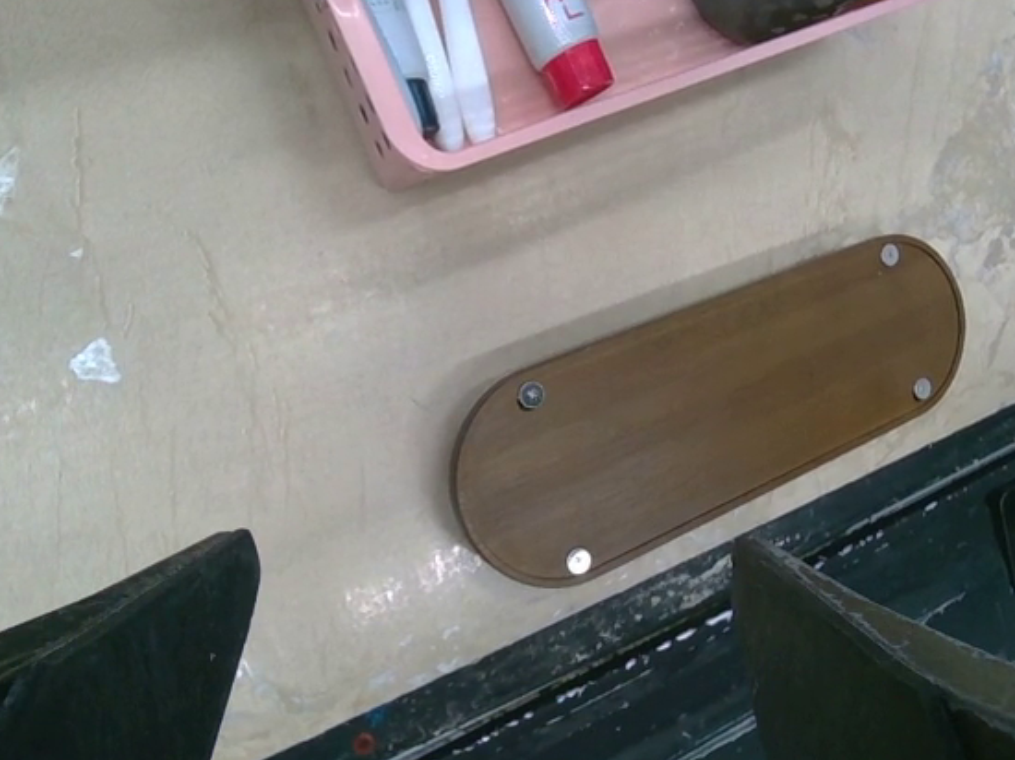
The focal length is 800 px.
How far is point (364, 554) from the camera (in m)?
0.351
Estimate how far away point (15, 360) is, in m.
0.296
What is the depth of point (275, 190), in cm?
32.7
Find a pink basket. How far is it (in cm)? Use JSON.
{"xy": [637, 17], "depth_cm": 38.5}
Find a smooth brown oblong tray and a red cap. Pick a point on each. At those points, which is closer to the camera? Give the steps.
Smooth brown oblong tray: pixel (696, 406), depth ≈ 38.1 cm
Red cap: pixel (576, 74), depth ≈ 34.2 cm
Comparison: 34.2 < 38.1
Closer: red cap
